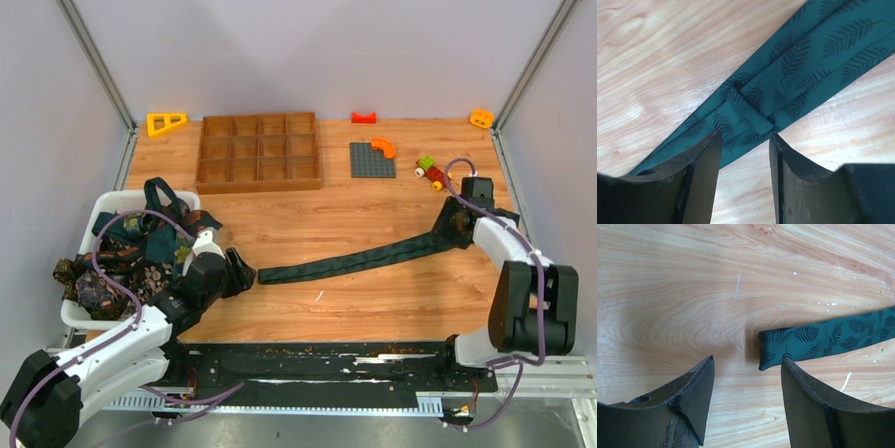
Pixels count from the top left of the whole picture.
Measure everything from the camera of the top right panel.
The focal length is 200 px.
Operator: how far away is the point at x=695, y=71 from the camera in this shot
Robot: 0.179 meters.
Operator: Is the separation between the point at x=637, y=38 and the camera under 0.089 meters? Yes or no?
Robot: No.
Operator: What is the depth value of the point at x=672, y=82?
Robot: 0.188 meters.
